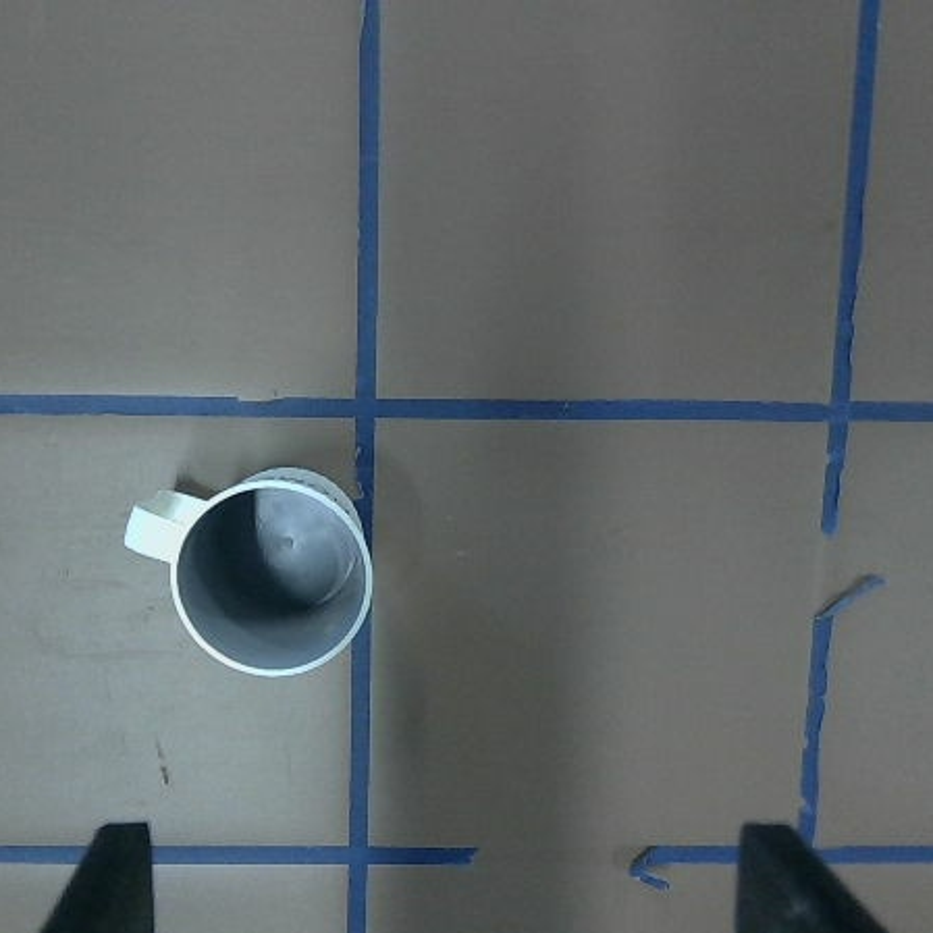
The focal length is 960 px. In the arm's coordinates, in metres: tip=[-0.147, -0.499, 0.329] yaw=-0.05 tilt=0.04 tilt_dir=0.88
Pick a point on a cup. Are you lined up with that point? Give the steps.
Cup: at (267, 560)
Where the gripper would land: (378, 562)
Offset right in the image ≈ -0.056 m
Offset up in the image ≈ 0.003 m
Image right, in the arm's axes = (cos(yaw), sin(yaw)) = (cos(-0.05), sin(-0.05)) = (0.999, -0.050)
Image up, in the arm's axes = (-sin(yaw), cos(yaw)) = (0.050, 0.999)
Move = offset right × image right + offset up × image up = -0.056 × (0.999, -0.050) + 0.003 × (0.050, 0.999) = (-0.056, 0.006) m
Goal = tip + move = (-0.147, -0.499) + (-0.056, 0.006) = (-0.203, -0.493) m
Length of the move = √((-0.056)² + 0.006²) = 0.056 m
Lined up (within 0.02 m)? 0.056 ≥ 0.02, so no
